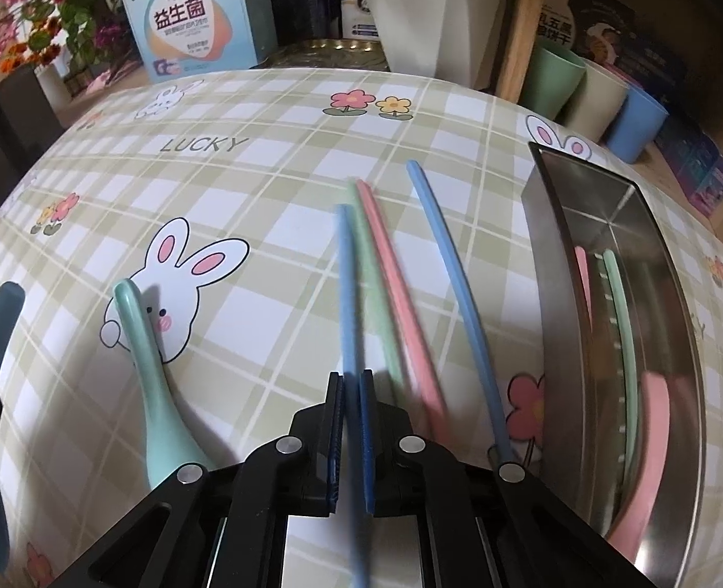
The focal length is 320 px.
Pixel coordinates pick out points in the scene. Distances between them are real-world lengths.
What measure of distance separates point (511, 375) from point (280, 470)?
0.358ft

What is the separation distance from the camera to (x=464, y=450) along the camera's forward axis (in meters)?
0.114

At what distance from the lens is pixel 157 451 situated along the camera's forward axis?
0.098 m

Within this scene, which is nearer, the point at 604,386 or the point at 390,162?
the point at 604,386

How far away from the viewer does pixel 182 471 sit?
61 mm

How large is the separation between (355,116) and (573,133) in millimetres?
215

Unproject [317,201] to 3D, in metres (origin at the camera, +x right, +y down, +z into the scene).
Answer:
(-0.026, -0.055, 0.182)

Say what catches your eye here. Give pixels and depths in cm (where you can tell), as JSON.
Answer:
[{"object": "pink spoon", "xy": [648, 454]}, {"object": "pink chopstick", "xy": [397, 296], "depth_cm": 14.9}, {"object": "green chopstick", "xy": [373, 275], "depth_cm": 15.5}, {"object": "green utensil", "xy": [621, 317], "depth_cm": 13.9}, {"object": "steel tray", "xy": [555, 327], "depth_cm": 12.6}]

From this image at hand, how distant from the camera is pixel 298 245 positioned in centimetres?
16.5

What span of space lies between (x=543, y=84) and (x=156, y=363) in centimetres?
39.8

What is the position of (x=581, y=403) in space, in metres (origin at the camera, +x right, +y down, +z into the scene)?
(0.080, 0.038, 0.089)

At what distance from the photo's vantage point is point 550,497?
53 millimetres

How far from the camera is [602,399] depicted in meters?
0.122

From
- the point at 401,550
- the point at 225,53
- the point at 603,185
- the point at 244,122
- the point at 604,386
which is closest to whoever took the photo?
the point at 401,550

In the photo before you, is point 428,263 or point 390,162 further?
point 390,162

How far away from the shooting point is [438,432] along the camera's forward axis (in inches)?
4.61

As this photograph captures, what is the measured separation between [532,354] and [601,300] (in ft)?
0.225

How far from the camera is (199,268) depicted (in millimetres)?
159
